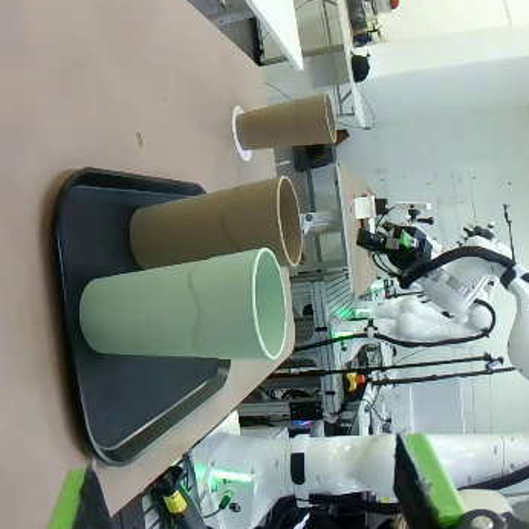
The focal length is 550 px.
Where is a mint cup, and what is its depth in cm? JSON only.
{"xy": [184, 309], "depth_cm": 39.8}
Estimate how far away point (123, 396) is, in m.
0.502
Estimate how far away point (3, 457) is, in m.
0.335
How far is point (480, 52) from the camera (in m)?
4.091
